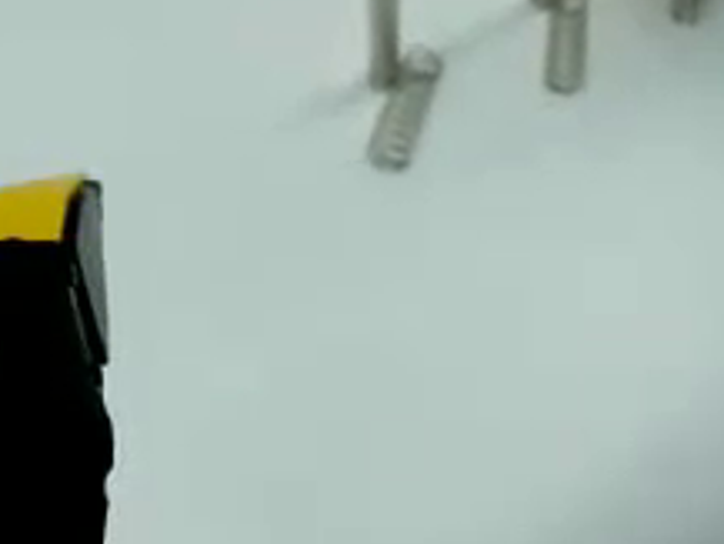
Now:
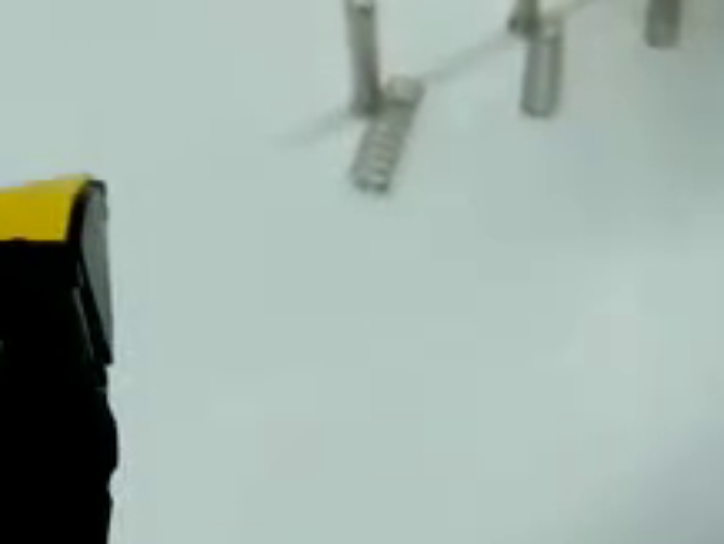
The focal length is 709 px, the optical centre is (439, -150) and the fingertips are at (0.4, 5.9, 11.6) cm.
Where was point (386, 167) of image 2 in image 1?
[404, 144]
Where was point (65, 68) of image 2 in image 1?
[69, 37]
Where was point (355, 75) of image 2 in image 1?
[374, 45]
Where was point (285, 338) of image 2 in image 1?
[296, 322]
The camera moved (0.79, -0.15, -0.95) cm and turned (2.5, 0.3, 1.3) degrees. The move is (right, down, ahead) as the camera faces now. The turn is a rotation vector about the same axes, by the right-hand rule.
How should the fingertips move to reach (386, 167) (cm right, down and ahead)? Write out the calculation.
Same point in image 1: (404, 144)
Lens distortion: too large to triangulate
Depth ≈ 25.1 cm
Right of the camera ≈ -2.0 cm
Down from the camera ≈ 12.1 cm
Offset = (right, down, depth) − fingertips = (-2.0, 12.1, 25.1) − (0.4, 5.9, 11.6) = (-2.4, 6.2, 13.5) cm
Between the fingers? no
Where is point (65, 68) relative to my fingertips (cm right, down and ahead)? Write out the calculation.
Same point in image 1: (69, 37)
Lens distortion: too large to triangulate
Depth ≈ 29.3 cm
Right of the camera ≈ -17.9 cm
Down from the camera ≈ 10.4 cm
Offset = (right, down, depth) − fingertips = (-17.9, 10.4, 29.3) − (0.4, 5.9, 11.6) = (-18.3, 4.5, 17.7) cm
Between the fingers? no
